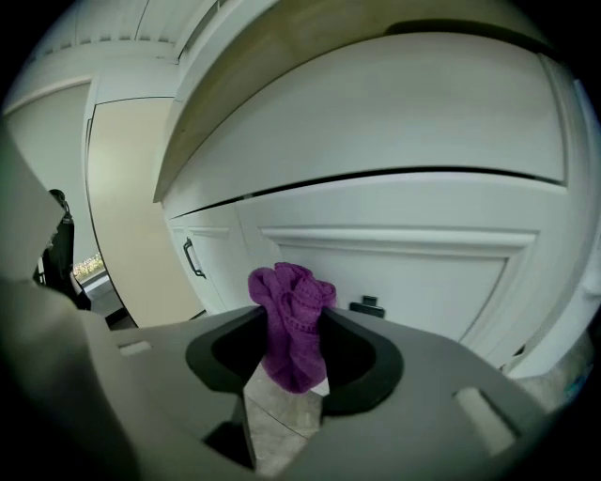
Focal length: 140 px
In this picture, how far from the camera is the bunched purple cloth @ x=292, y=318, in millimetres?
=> 93 millimetres
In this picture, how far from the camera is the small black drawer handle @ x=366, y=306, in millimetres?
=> 111 millimetres
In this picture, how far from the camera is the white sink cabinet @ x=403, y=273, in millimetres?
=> 84 millimetres
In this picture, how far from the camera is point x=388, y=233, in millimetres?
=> 79 millimetres
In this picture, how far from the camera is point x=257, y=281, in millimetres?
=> 109 millimetres
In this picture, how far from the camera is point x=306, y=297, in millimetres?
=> 97 millimetres
